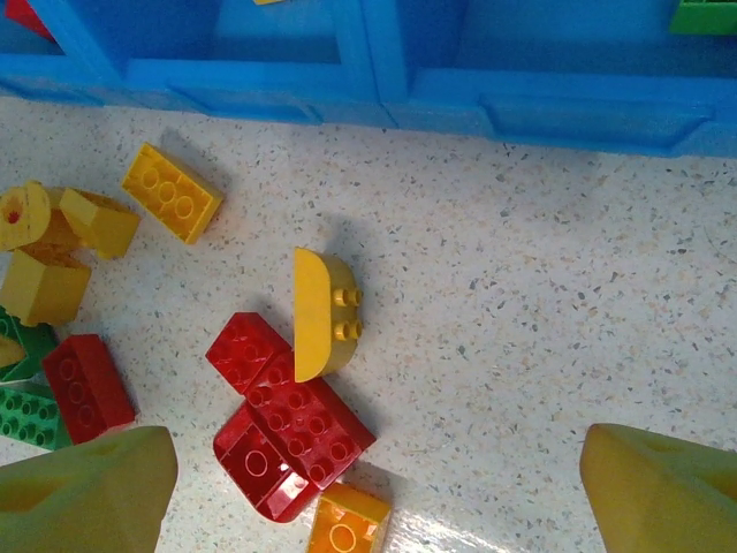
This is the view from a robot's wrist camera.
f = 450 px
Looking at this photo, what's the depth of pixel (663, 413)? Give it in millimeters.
186 mm.

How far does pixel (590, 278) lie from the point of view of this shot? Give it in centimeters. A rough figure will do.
Pixel (590, 278) sits about 20 cm away.

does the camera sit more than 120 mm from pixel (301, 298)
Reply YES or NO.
YES

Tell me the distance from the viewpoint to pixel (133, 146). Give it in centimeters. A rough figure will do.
It's roughly 30 cm from the lens.

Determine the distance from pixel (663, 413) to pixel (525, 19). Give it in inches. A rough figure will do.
About 7 in.

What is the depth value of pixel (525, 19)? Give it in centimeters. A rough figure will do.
The depth is 21 cm.

